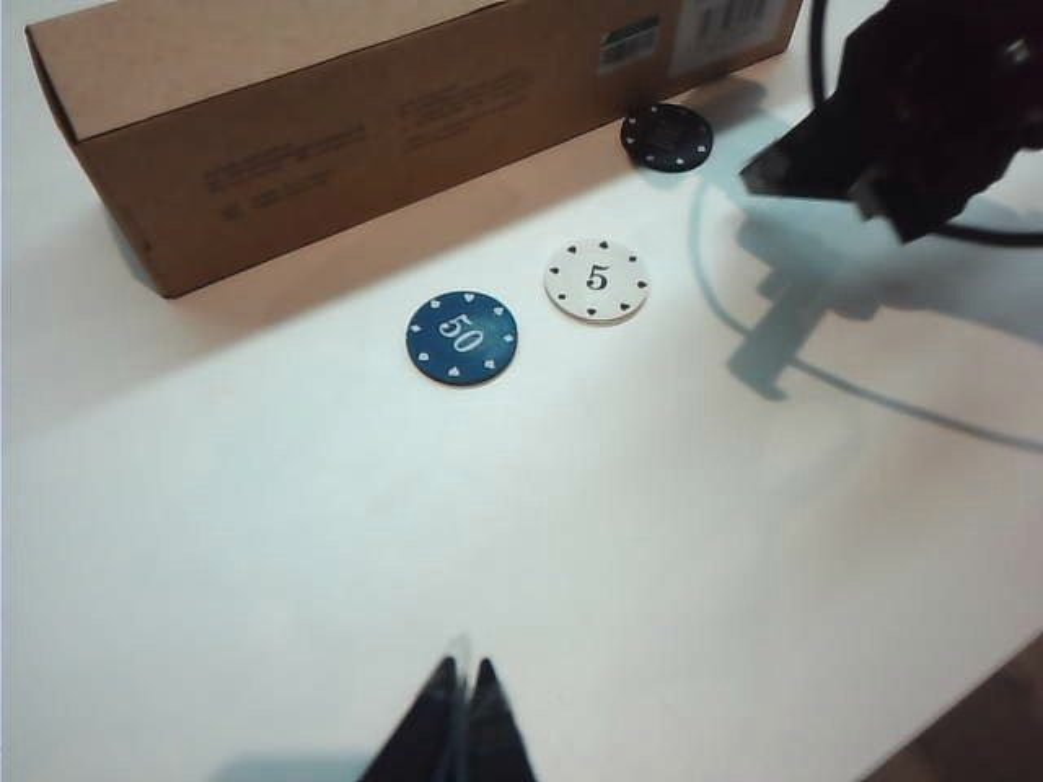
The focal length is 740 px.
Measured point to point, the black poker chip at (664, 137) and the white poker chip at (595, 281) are 8.3 cm apart.
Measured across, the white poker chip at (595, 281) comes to 3.8 cm.
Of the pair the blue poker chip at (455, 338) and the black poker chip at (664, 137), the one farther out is the black poker chip.
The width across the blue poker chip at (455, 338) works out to 3.8 cm.
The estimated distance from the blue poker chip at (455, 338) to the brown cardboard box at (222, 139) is 9.3 cm.
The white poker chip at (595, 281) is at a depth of 26.9 cm.
